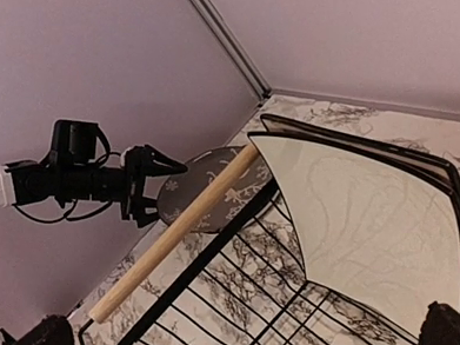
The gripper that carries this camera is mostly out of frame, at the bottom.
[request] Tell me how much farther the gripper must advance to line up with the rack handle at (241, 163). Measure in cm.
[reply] Estimated 30.3 centimeters.
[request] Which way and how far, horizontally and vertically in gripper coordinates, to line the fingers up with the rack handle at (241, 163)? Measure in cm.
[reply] The gripper should go 0.2 centimeters right and 12.0 centimeters down.
